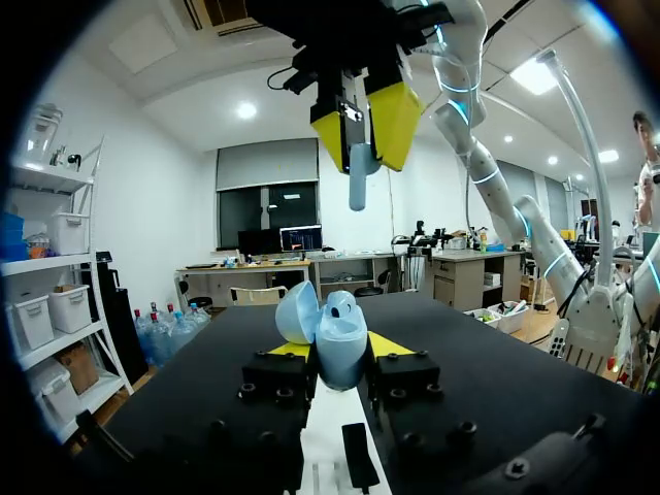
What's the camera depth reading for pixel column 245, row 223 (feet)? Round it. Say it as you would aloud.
Ten feet.
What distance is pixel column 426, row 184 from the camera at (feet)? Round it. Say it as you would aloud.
Ten feet.
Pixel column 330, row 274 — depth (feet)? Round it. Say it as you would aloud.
Nine feet.
